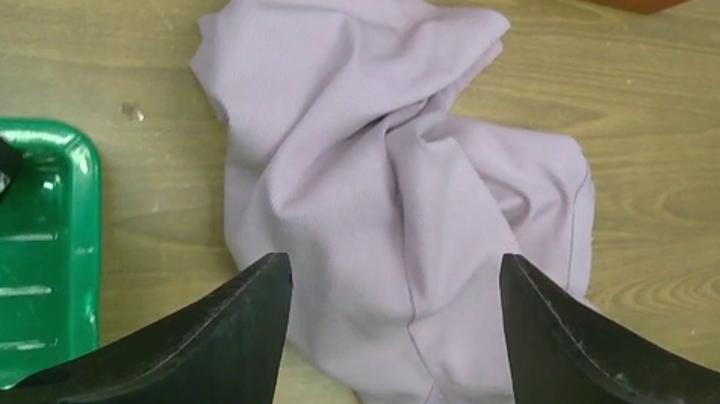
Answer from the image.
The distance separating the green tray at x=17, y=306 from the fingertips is 21.9 cm.
